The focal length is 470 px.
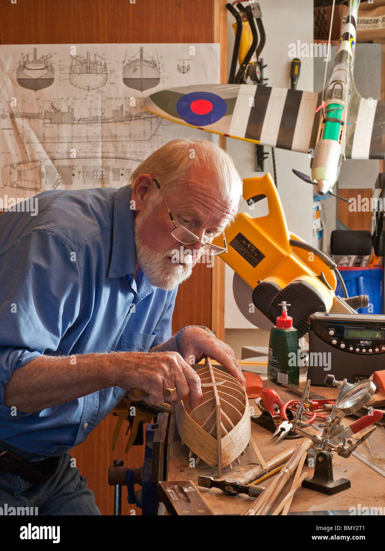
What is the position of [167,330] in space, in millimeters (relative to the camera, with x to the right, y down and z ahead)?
(-89, 196, 1689)

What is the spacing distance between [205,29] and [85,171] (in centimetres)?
107

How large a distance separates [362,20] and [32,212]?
3447 mm

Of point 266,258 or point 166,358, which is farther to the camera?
point 266,258

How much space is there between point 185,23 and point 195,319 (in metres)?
1.70

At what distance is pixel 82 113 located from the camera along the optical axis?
2.74m

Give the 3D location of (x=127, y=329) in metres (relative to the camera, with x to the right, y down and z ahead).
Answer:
(-0.21, 0.17, 1.50)

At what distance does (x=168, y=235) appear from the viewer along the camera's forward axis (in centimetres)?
131

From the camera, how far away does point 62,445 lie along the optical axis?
4.20ft

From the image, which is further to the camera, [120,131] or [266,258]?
[120,131]

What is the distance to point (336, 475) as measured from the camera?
0.98 metres

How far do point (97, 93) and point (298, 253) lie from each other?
1598mm

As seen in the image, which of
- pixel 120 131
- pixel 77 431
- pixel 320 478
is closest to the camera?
pixel 320 478

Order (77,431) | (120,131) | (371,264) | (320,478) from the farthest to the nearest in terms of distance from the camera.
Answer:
(371,264) → (120,131) → (77,431) → (320,478)

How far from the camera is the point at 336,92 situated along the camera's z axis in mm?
2318

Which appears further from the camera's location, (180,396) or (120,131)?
(120,131)

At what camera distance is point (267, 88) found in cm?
267

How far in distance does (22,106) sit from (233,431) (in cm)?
245

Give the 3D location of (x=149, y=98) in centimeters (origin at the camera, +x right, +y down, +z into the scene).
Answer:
(-25, -101, 269)

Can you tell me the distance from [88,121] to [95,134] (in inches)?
3.2

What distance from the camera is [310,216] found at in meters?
3.27

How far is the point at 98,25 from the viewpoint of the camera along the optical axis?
2695 mm

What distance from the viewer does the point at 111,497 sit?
2691 millimetres
